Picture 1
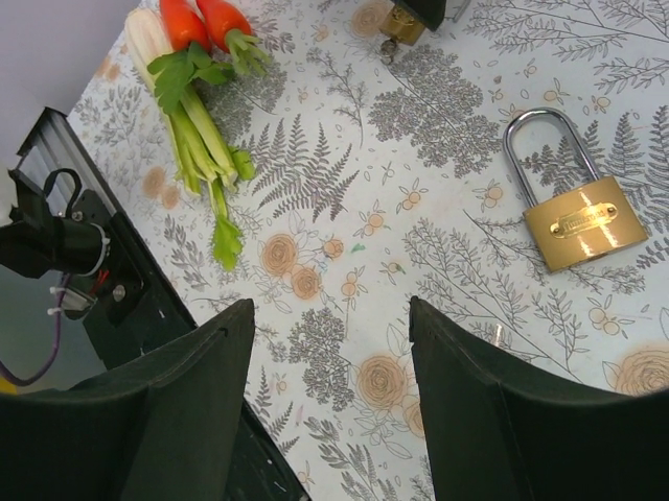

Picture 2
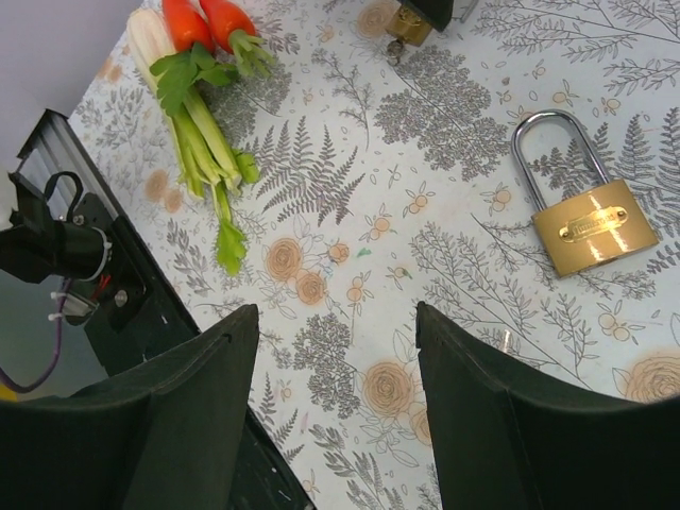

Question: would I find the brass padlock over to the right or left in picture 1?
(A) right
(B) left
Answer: A

